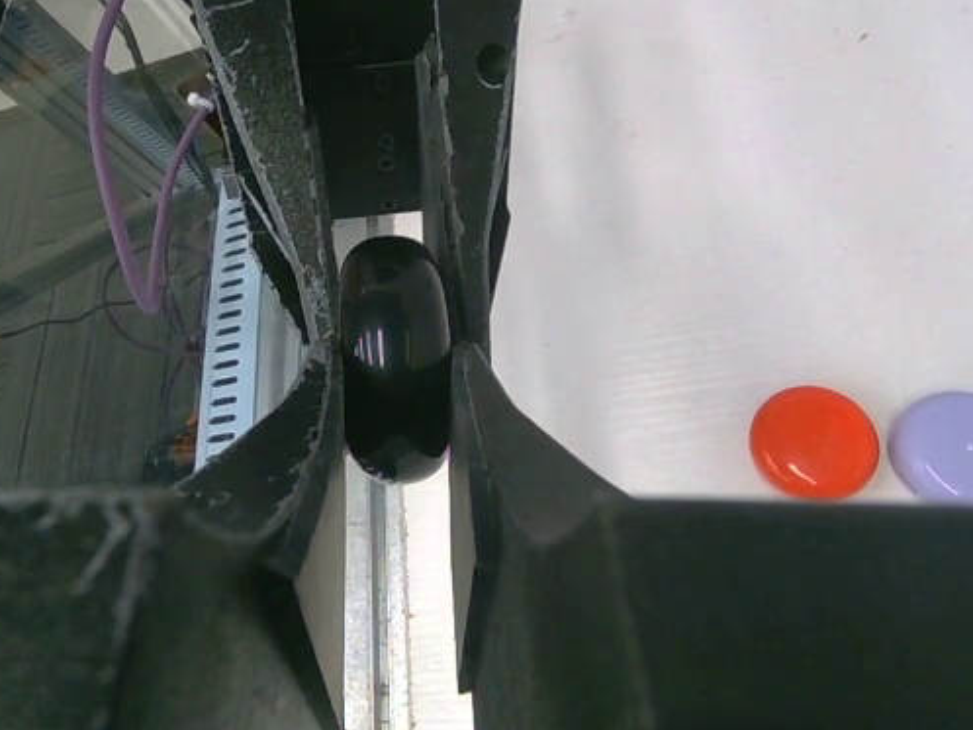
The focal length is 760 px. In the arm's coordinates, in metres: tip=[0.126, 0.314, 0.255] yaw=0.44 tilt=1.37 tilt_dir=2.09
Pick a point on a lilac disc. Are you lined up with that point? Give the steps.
Lilac disc: at (960, 447)
Going straight down, the gripper lands at: (404, 357)
Gap right in the image ≈ 0.152 m
Gap up in the image ≈ 0.020 m, after correcting for the viewing angle (in raw pixels, the point is below the landing spot)
Image right, in the arm's axes = (cos(yaw), sin(yaw)) = (cos(0.44), sin(0.44)) = (0.905, 0.426)
Image up, in the arm's axes = (-sin(yaw), cos(yaw)) = (-0.426, 0.905)
Move = gap right * image right + gap up * image up = 0.152 * (0.905, 0.426) + 0.020 * (-0.426, 0.905) = (0.129, 0.083) m
Goal = tip + move = (0.126, 0.314) + (0.129, 0.083) = (0.255, 0.397) m
Length of the move = sqrt(0.129^2 + 0.083^2) = 0.153 m
Lined up (within 0.02 m)? 0.153 >= 0.02, so no
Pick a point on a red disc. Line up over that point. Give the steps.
Red disc: at (811, 437)
Going straight down, the gripper lands at: (404, 357)
Gap right in the image ≈ 0.100 m
Gap up in the image ≈ 0.029 m, after correcting for the viewing angle (in raw pixels, the point is below the landing spot)
Image right, in the arm's axes = (cos(yaw), sin(yaw)) = (cos(0.44), sin(0.44)) = (0.905, 0.426)
Image up, in the arm's axes = (-sin(yaw), cos(yaw)) = (-0.426, 0.905)
Move = gap right * image right + gap up * image up = 0.100 * (0.905, 0.426) + 0.029 * (-0.426, 0.905) = (0.078, 0.069) m
Goal = tip + move = (0.126, 0.314) + (0.078, 0.069) = (0.204, 0.383) m
Length of the move = sqrt(0.078^2 + 0.069^2) = 0.104 m
Lined up before the move (within 0.02 m)? 0.104 >= 0.02, so no
